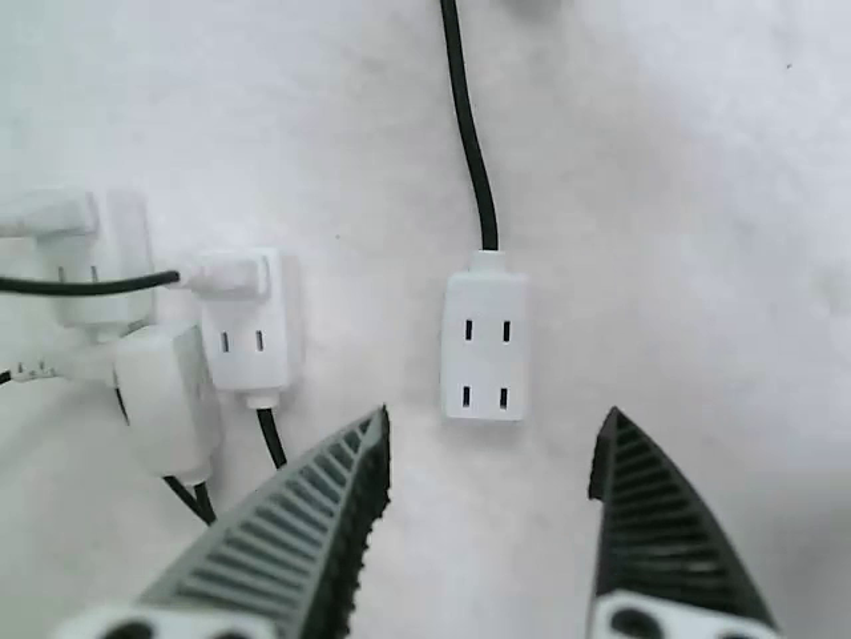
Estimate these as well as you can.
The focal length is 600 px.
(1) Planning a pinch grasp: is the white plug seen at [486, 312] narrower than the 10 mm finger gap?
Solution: no
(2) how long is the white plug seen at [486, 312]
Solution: ~54 mm
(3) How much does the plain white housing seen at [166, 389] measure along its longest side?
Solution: ~53 mm
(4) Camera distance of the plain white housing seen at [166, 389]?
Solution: ~184 mm
